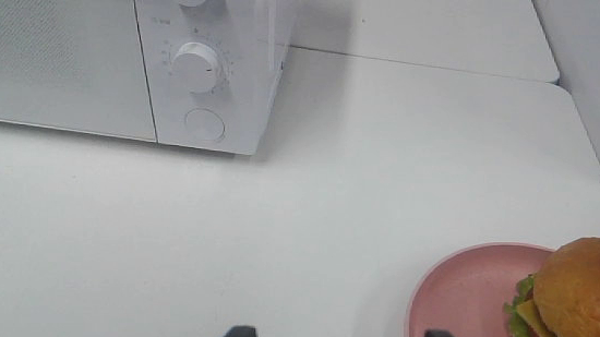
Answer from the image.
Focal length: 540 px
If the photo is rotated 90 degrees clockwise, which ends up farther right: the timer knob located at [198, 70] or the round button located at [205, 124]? the timer knob
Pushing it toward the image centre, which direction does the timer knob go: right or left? right
